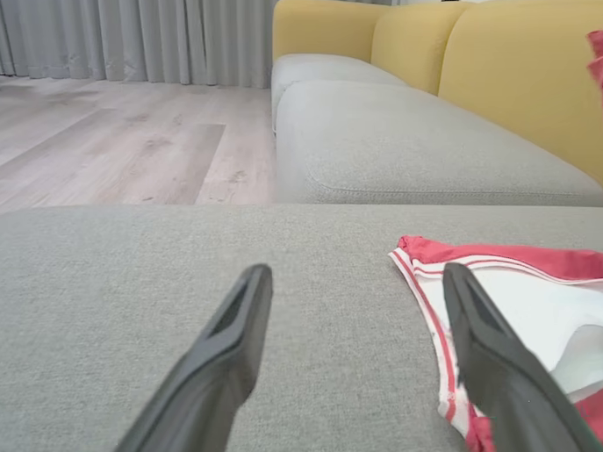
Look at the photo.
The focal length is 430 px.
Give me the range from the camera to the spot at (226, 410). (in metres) Its depth is about 0.076 m.
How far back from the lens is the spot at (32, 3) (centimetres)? I'd say 329.8 cm.
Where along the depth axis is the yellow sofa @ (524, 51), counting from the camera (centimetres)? About 104.3 cm from the camera.
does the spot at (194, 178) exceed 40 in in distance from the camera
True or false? true
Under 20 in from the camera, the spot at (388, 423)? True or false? true
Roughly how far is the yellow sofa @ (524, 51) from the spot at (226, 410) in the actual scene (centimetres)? Roughly 122.7 cm in a straight line.
